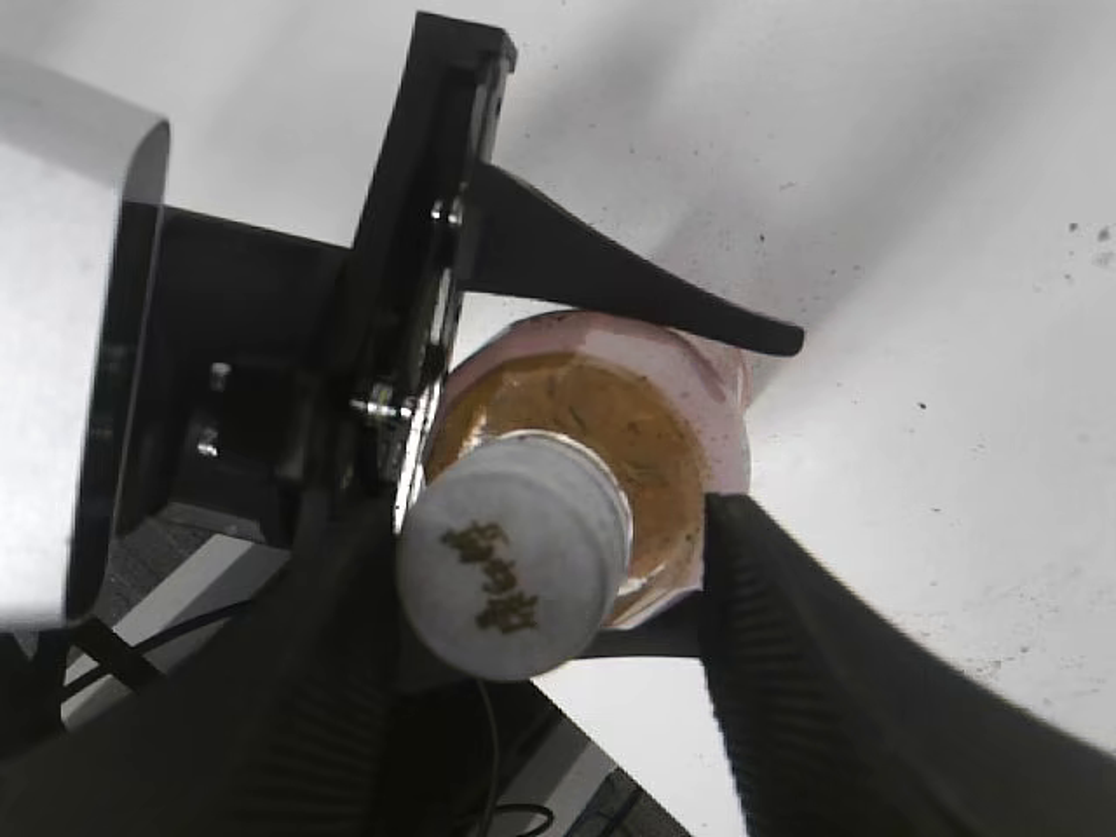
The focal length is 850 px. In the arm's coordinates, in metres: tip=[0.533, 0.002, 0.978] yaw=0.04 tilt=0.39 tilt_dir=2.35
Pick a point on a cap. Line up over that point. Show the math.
Cap: pixel (511, 553)
Spot straight below the gripper: (554, 566)
Gap right in the picture ≈ -0.003 m
Gap up in the picture ≈ 0.005 m
Picture right, in the arm's axes = (cos(yaw), sin(yaw)) = (cos(0.04), sin(0.04)) = (0.999, 0.040)
Picture up, in the arm's axes = (-sin(yaw), cos(yaw)) = (-0.040, 0.999)
Move = gap right × picture right + gap up × picture up = -0.003 × (0.999, 0.040) + 0.005 × (-0.040, 0.999) = (-0.003, 0.005) m
New position = tip + move = (0.533, 0.002) + (-0.003, 0.005) = (0.530, 0.007) m
Distance to move = √((-0.003)² + 0.005²) = 0.006 m
Lined up before moving (within 0.02 m)? 0.006 < 0.02, so yes
